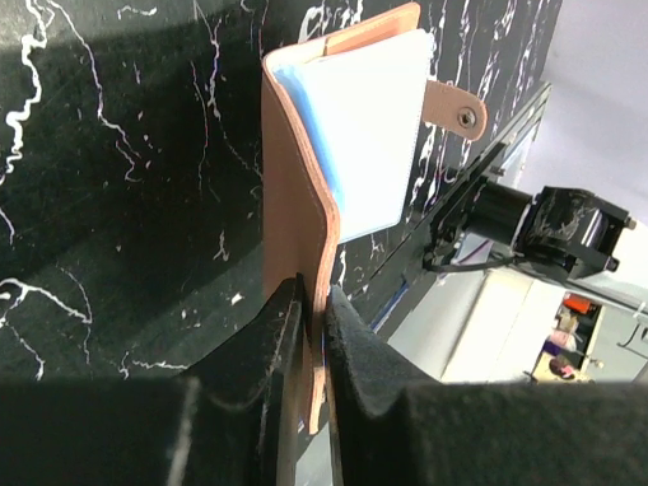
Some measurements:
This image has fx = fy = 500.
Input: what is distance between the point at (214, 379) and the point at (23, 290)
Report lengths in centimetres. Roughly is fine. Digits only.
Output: 9
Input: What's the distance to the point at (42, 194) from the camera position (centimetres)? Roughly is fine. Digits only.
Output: 13
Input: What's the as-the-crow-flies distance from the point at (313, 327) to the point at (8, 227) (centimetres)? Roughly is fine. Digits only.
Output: 8
